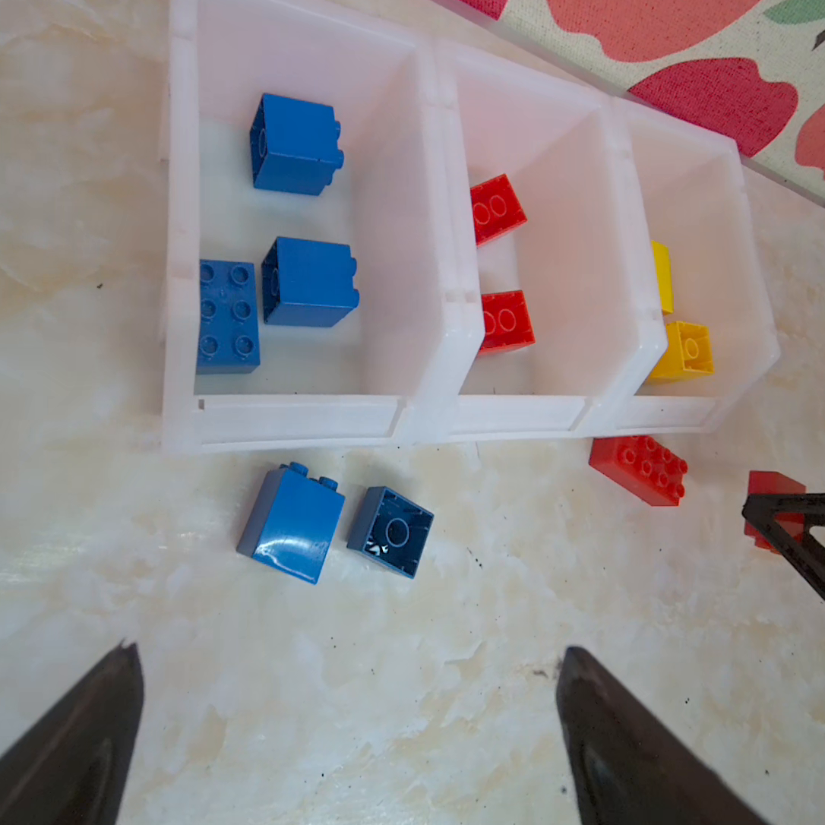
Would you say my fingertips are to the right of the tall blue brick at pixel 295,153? Yes.
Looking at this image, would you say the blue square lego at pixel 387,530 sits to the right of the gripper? Yes.
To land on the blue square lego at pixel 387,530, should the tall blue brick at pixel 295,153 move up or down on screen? Down.
